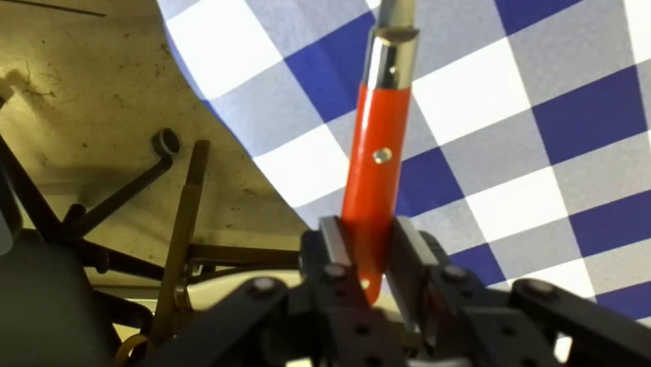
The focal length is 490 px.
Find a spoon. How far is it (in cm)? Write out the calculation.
Position in the image: (381, 122)
Endpoints: (356, 123), (405, 130)
Size in pixels = √((405 − 356)² + (130 − 123)²) = 49 px
True size ≈ 1.4 cm
Distance from the camera = focal length × true size ÷ size in pixels = 490 × 1.4 ÷ 49 = 14.0 cm
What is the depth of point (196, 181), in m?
1.159
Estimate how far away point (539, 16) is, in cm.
21.0
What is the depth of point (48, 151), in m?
1.318
